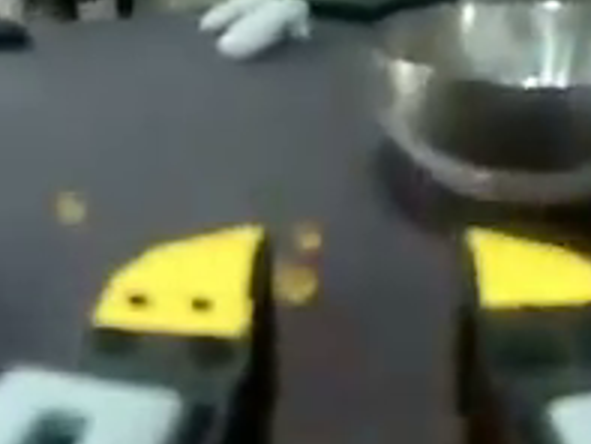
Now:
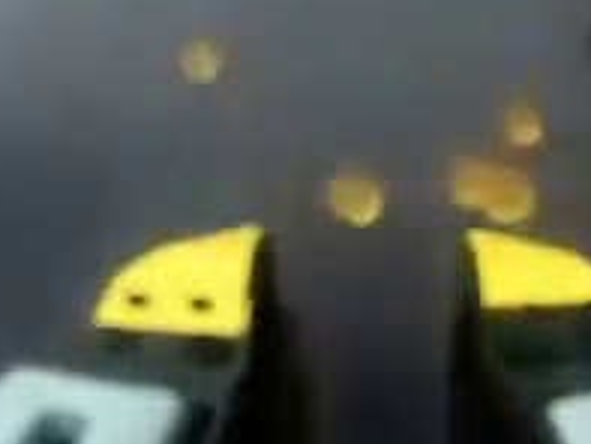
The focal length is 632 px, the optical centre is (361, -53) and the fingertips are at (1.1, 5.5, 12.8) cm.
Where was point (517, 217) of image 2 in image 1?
[303, 297]
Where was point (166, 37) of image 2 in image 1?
[33, 187]
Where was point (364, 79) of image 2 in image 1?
[185, 213]
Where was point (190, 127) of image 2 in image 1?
[62, 259]
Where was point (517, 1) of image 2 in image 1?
[304, 144]
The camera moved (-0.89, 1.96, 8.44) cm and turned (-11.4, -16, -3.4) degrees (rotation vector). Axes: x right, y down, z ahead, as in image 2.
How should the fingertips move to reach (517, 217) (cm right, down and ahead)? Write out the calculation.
Same point in image 1: (303, 297)
Lens distortion: too large to triangulate
Estimated depth ≈ 16.4 cm
Right of the camera ≈ 4.4 cm
Down from the camera ≈ 7.7 cm
Offset = (right, down, depth) - fingertips = (4.4, 7.7, 16.4) - (1.1, 5.5, 12.8) = (3.3, 2.2, 3.6) cm
Between the fingers? no
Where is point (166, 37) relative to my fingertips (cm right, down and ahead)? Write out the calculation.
Same point in image 1: (33, 187)
Lens distortion: too large to triangulate
Estimated depth ≈ 28.1 cm
Right of the camera ≈ -9.0 cm
Down from the camera ≈ 4.2 cm
Offset = (right, down, depth) - fingertips = (-9.0, 4.2, 28.1) - (1.1, 5.5, 12.8) = (-10.1, -1.3, 15.3) cm
Between the fingers? no
